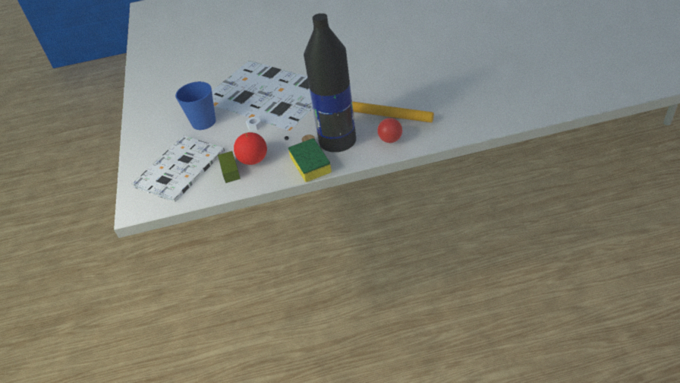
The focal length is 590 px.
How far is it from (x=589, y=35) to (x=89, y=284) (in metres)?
1.840

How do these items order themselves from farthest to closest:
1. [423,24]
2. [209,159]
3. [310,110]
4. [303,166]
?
[423,24], [310,110], [209,159], [303,166]

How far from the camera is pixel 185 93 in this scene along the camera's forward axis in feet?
4.713

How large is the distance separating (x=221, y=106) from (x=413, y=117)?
1.636 ft

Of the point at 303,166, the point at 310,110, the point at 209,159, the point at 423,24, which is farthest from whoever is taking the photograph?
the point at 423,24

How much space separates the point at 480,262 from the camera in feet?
6.616

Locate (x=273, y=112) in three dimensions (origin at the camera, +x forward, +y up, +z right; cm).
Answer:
(146.7, 19.8, -16.6)

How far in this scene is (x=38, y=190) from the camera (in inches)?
100.45

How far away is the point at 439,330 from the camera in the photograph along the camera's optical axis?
184.7cm

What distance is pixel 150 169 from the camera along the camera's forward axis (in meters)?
1.344

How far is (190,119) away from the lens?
4.672 feet

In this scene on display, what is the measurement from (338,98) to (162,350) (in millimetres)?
1135

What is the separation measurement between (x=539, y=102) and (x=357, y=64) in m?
0.485

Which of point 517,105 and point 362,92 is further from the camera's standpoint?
point 362,92

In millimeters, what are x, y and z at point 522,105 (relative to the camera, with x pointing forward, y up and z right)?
(1378, 202, 429)

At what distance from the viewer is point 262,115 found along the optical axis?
1463 millimetres

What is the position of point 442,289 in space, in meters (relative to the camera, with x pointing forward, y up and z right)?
(1.954, -0.327, 0.340)

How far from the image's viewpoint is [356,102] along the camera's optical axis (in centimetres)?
141.7

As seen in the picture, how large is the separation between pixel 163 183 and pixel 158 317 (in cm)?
85.8

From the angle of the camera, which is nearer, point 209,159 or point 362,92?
point 209,159

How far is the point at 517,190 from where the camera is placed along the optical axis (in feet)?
7.346

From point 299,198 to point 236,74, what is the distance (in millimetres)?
815

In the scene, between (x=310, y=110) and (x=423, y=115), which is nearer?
(x=423, y=115)
